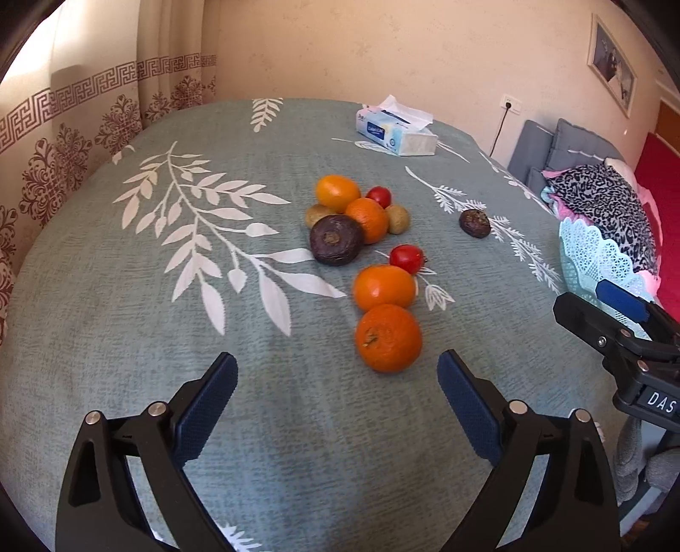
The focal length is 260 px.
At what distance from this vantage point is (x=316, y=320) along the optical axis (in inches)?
6.70

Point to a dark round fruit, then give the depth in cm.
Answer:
(336,239), 19.5 cm

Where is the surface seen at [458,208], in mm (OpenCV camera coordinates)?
(156, -93, 302)

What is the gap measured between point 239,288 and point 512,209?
16.04 inches

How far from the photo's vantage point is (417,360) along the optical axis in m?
0.159

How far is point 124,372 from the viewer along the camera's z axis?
11.6 cm

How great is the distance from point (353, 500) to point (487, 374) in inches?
4.82

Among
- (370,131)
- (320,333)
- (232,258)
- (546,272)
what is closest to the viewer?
(320,333)

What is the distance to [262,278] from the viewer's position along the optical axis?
0.185 meters

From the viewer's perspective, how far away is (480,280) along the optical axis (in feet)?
0.723

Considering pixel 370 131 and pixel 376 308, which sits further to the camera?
pixel 370 131

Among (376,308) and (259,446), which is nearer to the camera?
(259,446)

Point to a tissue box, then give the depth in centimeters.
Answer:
[396, 132], 35.5 centimeters

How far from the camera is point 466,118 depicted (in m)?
1.095

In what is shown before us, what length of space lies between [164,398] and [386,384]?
13.2cm

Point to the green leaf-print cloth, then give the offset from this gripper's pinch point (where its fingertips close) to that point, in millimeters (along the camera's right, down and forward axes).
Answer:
(127, 319), offset (-149, -7, 10)

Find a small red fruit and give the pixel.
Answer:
(406,258)

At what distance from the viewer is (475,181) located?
1.229 feet

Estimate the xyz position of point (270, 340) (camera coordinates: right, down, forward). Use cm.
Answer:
(-4.0, 3.7, 15.4)

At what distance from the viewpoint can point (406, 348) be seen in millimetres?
132

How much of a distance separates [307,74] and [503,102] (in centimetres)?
109.5
